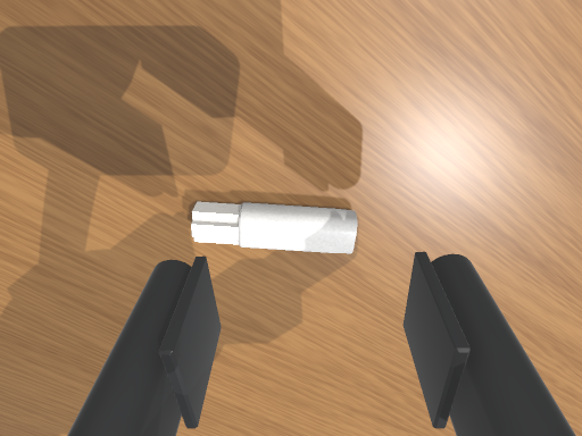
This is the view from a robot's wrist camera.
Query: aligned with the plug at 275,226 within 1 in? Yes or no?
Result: Yes
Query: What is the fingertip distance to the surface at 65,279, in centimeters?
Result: It measures 10.7 cm.
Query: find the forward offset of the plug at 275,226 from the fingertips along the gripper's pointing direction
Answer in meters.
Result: Still 0.031 m.
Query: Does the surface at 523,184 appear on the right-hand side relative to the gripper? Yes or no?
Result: Yes
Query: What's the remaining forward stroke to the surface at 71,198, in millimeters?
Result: 42 mm in the pointing direction.
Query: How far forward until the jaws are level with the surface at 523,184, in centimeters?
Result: 4.4 cm forward.
